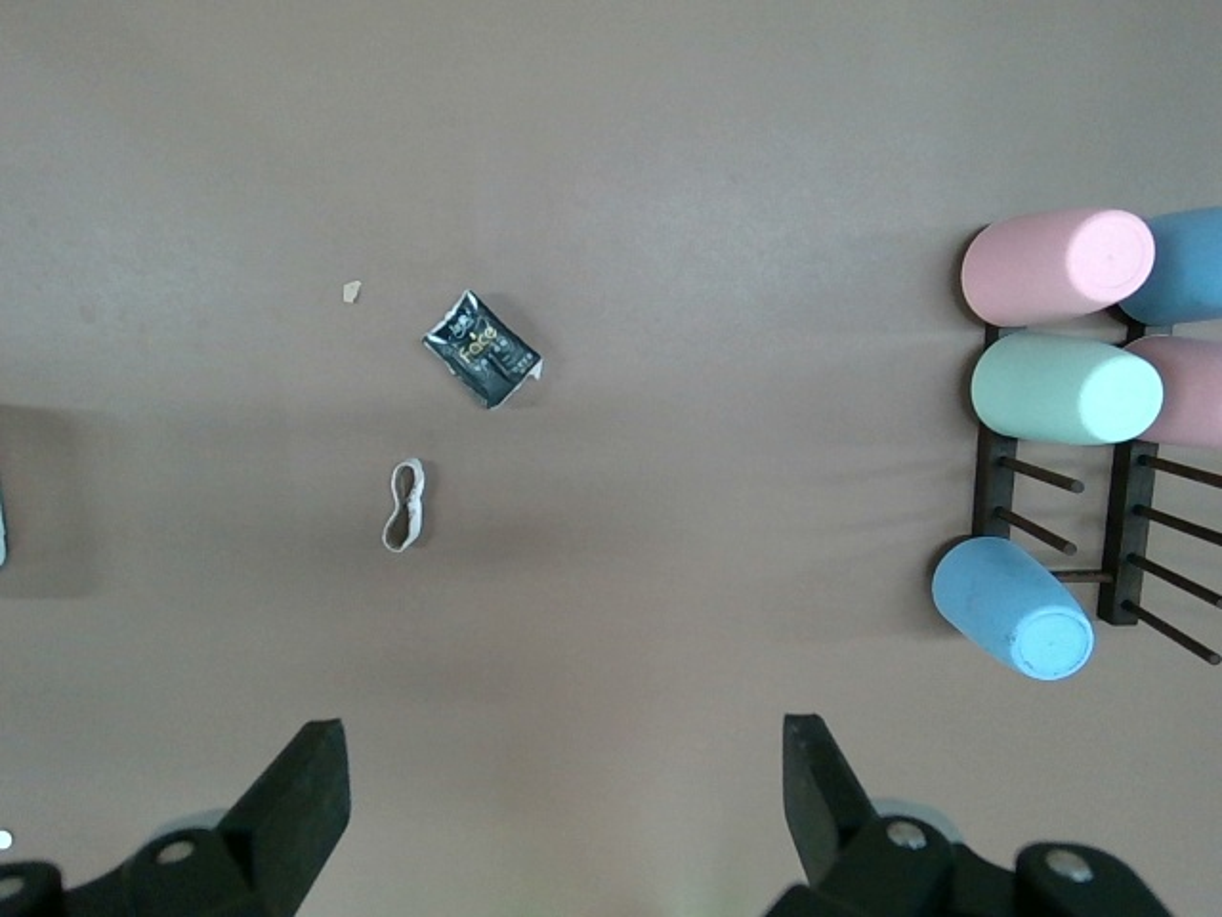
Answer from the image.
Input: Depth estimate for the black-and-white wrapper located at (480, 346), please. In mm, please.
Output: 542 mm, roughly.
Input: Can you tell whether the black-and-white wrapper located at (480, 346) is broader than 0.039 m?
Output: Yes.
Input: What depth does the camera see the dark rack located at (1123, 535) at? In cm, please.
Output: Depth: 56.8 cm.
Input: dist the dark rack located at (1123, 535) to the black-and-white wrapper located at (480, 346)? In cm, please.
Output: Around 51.4 cm.
